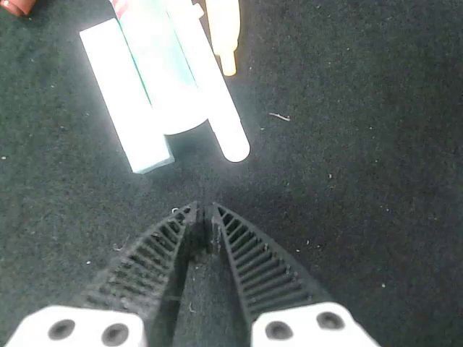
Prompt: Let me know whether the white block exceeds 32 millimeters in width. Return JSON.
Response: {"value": false}

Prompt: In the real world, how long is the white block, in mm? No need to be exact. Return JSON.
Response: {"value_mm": 72}

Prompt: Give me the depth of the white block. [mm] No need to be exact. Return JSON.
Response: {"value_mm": 151}

